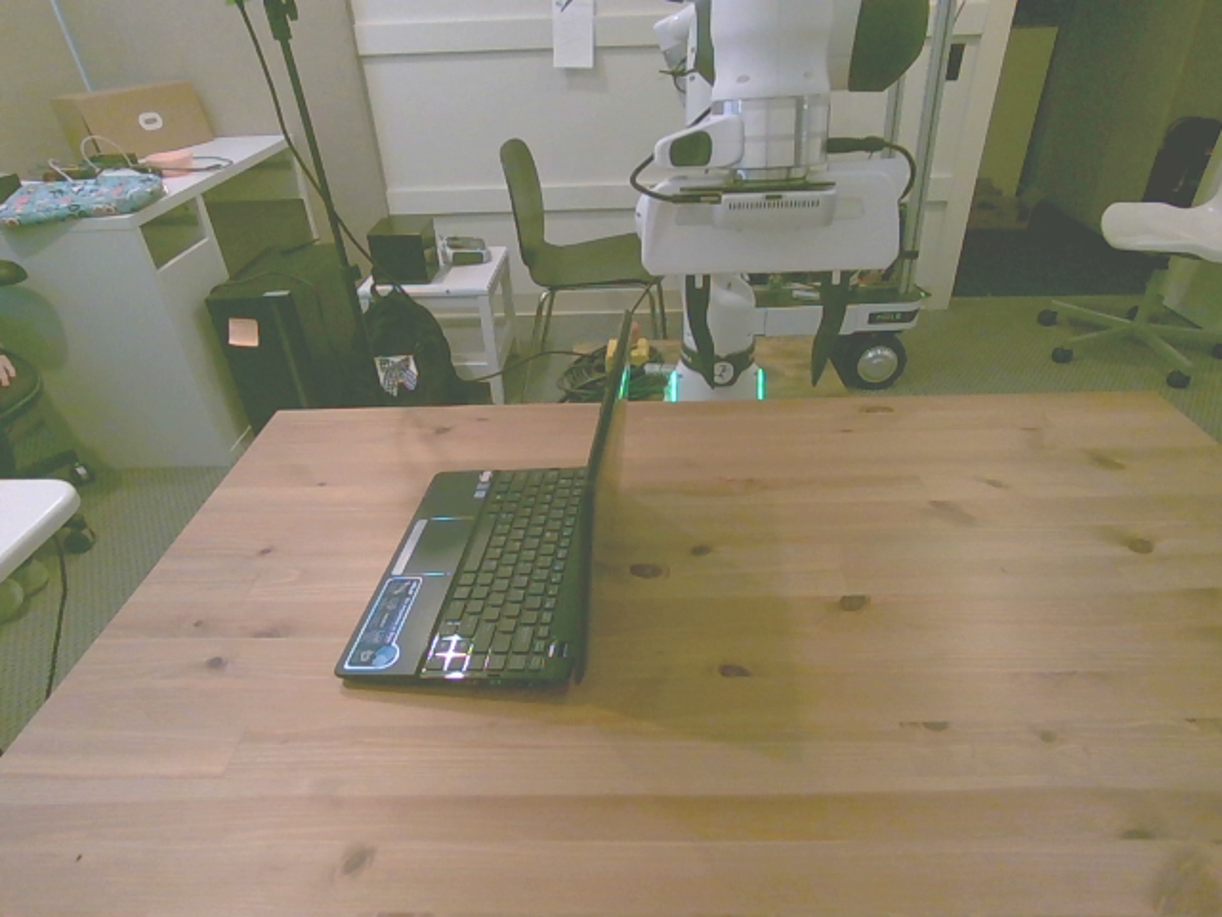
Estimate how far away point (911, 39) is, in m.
0.567
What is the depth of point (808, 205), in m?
0.563
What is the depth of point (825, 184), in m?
0.553
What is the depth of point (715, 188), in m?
0.556
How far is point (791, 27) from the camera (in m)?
0.493
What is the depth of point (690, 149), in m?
0.542
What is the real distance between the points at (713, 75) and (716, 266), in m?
0.146
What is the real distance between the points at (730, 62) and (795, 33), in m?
0.046
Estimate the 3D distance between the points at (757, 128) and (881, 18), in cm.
14.2
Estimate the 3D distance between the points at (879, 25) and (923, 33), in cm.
4.1
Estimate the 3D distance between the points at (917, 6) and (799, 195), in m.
0.163
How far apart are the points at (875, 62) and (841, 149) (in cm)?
8.7
